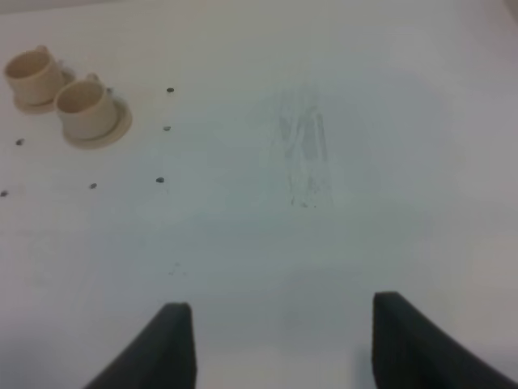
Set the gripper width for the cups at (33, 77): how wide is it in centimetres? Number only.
5.6

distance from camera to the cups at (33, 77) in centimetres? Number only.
54.6

